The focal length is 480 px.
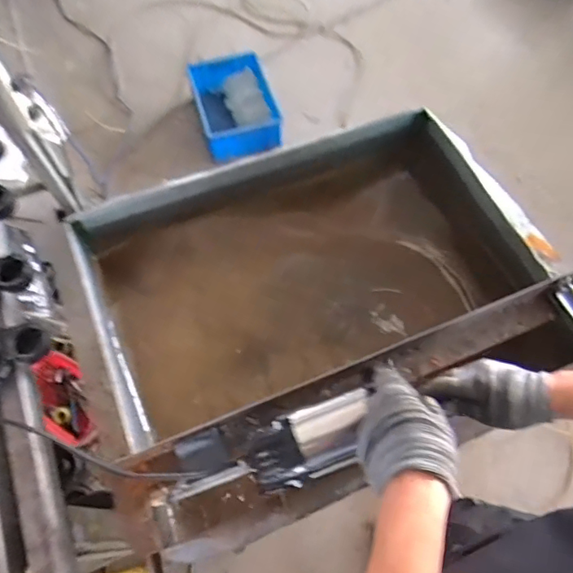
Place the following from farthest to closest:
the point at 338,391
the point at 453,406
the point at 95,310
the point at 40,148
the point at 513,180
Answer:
the point at 513,180
the point at 40,148
the point at 95,310
the point at 338,391
the point at 453,406

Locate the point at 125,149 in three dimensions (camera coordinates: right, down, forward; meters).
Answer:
(-0.583, -0.496, 1.797)

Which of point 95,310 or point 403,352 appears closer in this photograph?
point 403,352

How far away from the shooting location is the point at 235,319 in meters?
0.84

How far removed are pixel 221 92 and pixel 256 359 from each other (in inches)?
58.27

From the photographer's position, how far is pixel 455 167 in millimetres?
936

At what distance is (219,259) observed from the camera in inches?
33.71

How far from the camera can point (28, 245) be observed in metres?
1.46

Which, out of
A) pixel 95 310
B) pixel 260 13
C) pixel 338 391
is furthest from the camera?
pixel 260 13

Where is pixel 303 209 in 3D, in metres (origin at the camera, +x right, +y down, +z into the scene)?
(0.035, -0.154, 0.977)

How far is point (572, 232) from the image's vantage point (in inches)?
65.79

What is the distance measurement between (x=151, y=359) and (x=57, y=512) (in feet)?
0.86

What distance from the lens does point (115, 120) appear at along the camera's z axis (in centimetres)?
190.6

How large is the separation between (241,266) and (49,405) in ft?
3.02

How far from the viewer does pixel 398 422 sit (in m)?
0.42

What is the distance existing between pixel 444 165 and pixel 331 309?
1.218 feet

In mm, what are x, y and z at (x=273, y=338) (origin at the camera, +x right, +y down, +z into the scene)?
(-22, 94, 840)

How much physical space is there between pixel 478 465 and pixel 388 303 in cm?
81.9

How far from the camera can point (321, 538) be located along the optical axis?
46.95 inches

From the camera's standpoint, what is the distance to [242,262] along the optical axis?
33.98 inches

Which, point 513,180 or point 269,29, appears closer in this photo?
point 513,180

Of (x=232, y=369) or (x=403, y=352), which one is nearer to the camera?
(x=403, y=352)

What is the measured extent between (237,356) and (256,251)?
192 millimetres
